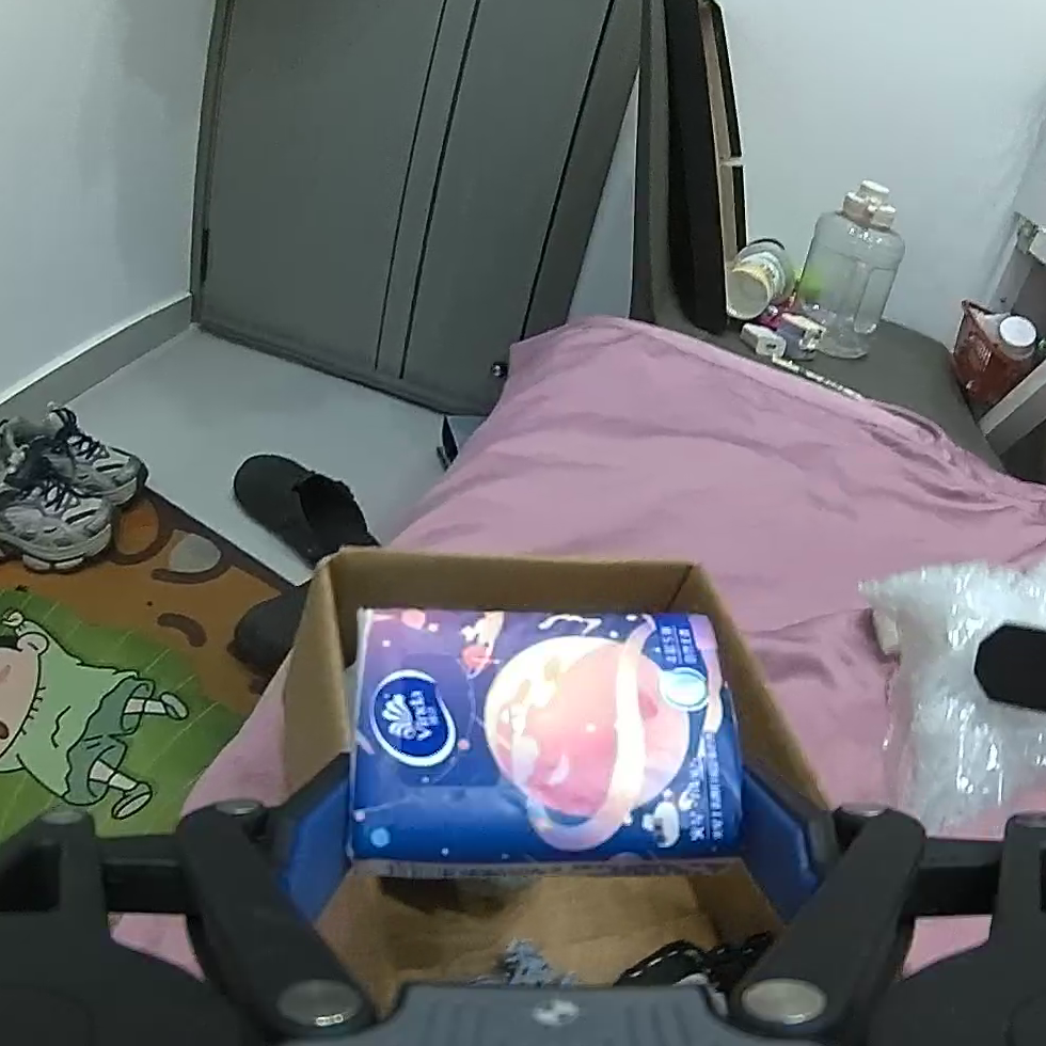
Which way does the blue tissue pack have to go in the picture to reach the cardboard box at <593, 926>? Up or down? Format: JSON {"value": "down"}
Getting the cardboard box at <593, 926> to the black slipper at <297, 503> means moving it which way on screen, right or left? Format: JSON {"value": "left"}
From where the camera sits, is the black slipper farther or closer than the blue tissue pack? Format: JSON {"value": "farther"}
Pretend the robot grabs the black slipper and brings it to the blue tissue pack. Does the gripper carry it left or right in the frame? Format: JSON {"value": "right"}
